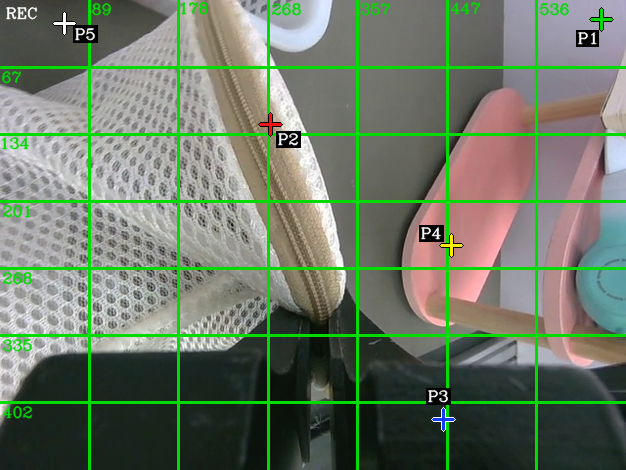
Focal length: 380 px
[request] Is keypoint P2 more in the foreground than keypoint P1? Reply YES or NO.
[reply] YES
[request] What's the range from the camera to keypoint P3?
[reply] 30 mm
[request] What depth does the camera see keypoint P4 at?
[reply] 515 mm
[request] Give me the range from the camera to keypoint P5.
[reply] 262 mm
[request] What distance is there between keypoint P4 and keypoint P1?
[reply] 397 mm
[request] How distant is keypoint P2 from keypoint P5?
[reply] 263 mm
